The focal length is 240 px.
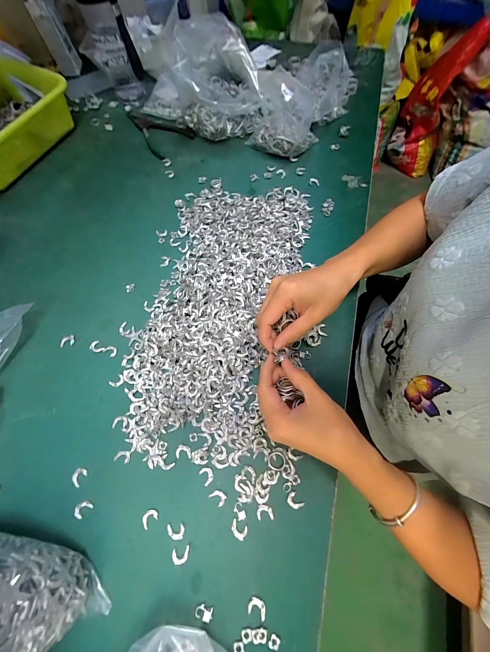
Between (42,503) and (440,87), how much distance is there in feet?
6.099

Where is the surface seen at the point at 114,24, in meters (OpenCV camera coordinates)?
(-0.234, -0.545, 0.478)

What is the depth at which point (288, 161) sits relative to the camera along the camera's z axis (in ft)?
1.591

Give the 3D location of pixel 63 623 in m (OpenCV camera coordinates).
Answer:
(-0.159, 0.263, 0.210)

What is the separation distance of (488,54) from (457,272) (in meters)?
1.667

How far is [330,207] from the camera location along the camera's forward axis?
0.434 meters

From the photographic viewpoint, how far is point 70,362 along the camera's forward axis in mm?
353

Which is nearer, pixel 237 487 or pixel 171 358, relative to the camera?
pixel 237 487

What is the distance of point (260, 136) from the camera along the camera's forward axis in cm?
49.2

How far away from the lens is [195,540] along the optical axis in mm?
261

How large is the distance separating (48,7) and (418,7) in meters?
1.291

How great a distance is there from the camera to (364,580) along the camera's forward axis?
31.26 inches

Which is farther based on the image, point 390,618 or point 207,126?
point 390,618

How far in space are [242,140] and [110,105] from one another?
0.311m

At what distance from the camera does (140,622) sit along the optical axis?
0.238 meters

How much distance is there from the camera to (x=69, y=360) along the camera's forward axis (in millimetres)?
354

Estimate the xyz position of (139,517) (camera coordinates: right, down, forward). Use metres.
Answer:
(-0.118, 0.216, 0.271)

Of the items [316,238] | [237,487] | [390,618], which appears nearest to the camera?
[237,487]

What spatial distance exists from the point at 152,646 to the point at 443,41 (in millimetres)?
2092

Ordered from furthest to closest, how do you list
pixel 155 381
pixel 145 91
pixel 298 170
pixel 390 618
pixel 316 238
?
1. pixel 390 618
2. pixel 145 91
3. pixel 298 170
4. pixel 316 238
5. pixel 155 381

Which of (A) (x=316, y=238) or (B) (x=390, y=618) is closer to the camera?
(A) (x=316, y=238)

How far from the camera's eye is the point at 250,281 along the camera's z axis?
362 millimetres

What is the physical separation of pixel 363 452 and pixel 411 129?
5.646 ft
